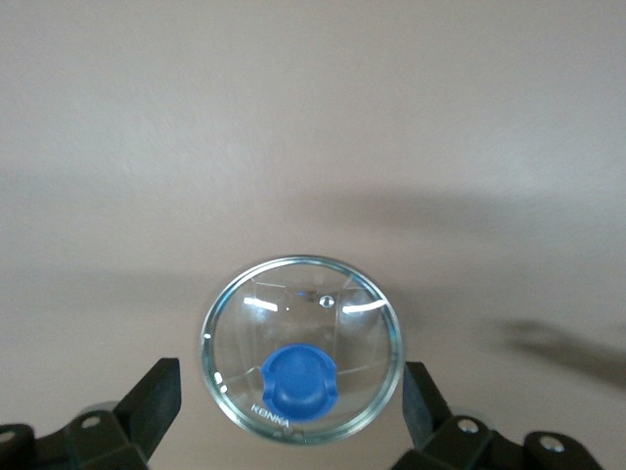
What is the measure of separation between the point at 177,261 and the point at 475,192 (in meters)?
0.256

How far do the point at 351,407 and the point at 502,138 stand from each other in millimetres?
265

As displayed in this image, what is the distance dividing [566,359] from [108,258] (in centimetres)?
41.1

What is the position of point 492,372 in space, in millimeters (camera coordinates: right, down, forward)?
(158, 119, 337)

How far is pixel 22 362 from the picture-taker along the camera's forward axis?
331 millimetres

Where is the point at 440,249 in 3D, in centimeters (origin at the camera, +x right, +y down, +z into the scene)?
(10.5, 0.8, 32.0)

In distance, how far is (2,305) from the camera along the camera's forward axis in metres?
0.323

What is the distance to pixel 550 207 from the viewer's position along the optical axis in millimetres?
316

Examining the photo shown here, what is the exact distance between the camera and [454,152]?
309 mm

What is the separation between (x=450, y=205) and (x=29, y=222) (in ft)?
1.151

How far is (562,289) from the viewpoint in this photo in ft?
1.072

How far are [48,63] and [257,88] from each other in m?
0.165

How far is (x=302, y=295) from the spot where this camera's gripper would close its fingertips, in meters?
0.161

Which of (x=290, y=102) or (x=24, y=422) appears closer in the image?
(x=290, y=102)

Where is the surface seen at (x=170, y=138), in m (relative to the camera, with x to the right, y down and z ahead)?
(-0.117, -0.081, 0.304)

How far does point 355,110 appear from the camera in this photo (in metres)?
0.303

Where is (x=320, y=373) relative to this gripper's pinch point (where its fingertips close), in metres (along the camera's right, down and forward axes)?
(0.013, 0.036, 0.114)

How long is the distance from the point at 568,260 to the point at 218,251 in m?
0.299

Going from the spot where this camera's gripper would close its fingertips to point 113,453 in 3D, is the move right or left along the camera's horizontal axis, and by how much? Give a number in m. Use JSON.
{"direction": "left", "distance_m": 0.035}

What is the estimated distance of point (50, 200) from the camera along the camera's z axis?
310 millimetres

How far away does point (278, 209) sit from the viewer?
314 millimetres

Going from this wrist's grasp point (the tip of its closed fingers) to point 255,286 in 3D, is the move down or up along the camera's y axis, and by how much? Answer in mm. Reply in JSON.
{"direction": "up", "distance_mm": 22}

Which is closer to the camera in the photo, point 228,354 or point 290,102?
point 290,102

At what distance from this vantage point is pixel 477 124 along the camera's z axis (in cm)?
30.6

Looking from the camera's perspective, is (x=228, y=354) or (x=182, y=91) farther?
(x=228, y=354)
